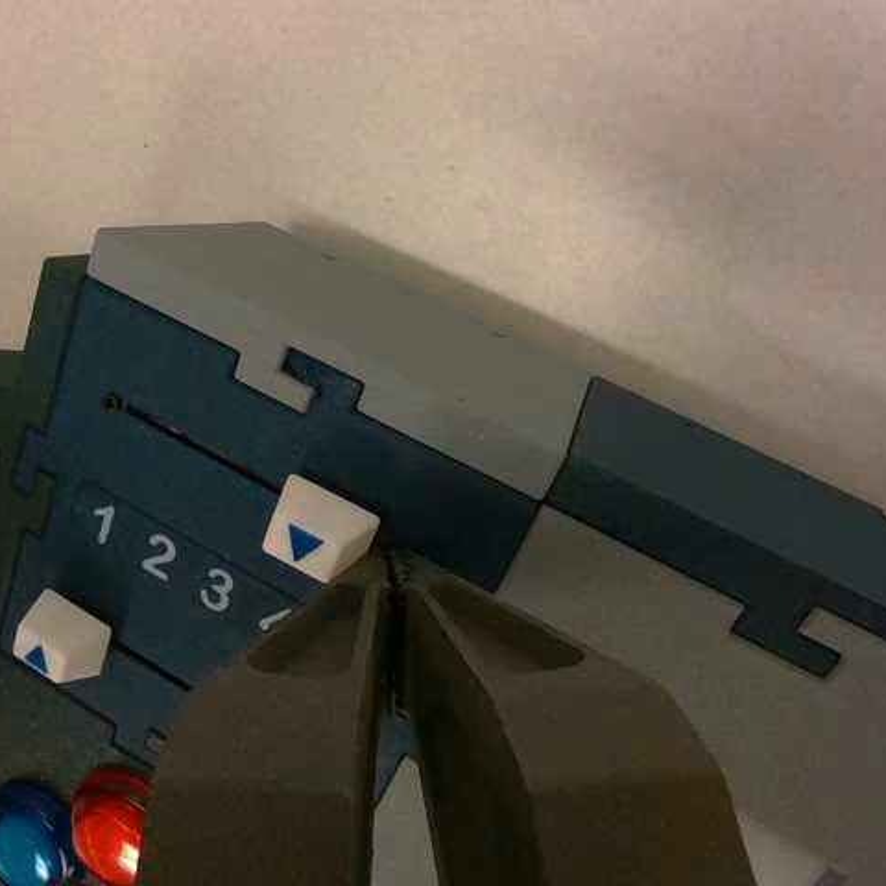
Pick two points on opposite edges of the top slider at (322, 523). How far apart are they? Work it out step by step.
True span ≈ 1.6 cm
Edges: (299, 571), (337, 495)
Span in the image = √((337 − 299)² + (571 − 495)²) = 85 px
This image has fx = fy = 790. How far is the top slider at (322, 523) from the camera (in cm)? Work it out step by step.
Distance = focal length × true span / span in the image = 790 × 1.6 / 85 = 14.9 cm
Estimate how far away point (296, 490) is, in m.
0.148
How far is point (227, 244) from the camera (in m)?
0.178
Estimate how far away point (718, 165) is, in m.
0.189
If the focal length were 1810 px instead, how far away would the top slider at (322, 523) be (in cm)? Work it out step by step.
Distance = focal length × true span / span in the image = 1810 × 1.6 / 85 = 34.1 cm
